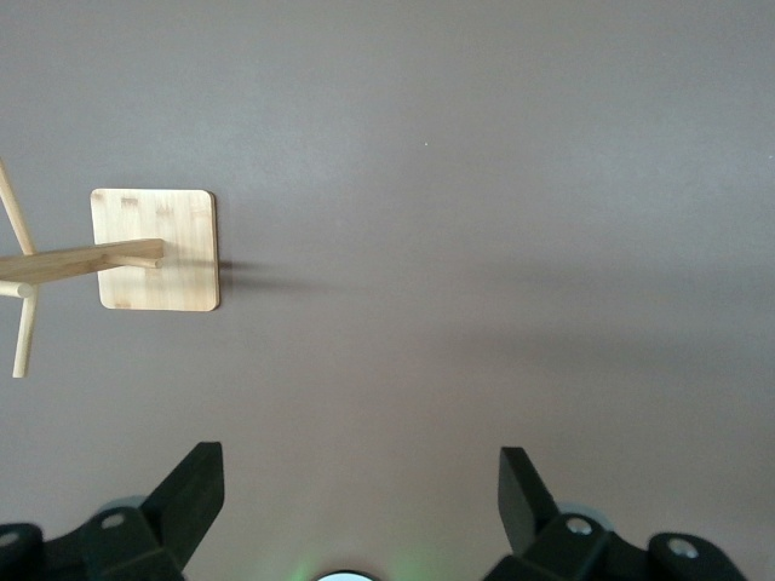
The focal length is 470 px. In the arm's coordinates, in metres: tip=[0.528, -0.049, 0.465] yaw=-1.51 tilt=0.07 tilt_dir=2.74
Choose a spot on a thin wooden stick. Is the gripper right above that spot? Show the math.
Thin wooden stick: pixel (6, 193)
Going straight down, the gripper lands at: (394, 291)
Gap right in the picture ≈ -0.318 m
Gap up in the picture ≈ 0.119 m
Picture right, in the arm's axes = (cos(yaw), sin(yaw)) = (cos(-1.51), sin(-1.51)) = (0.061, -0.998)
Picture up, in the arm's axes = (-sin(yaw), cos(yaw)) = (0.998, 0.061)
Move = gap right · picture right + gap up · picture up = -0.318 · (0.061, -0.998) + 0.119 · (0.998, 0.061) = (0.099, 0.325) m
Goal = tip + move = (0.528, -0.049) + (0.099, 0.325) = (0.627, 0.276) m
Distance to move = √(0.099² + 0.325²) = 0.340 m
Lined up (within 0.02 m)? 0.340 ≥ 0.02, so no
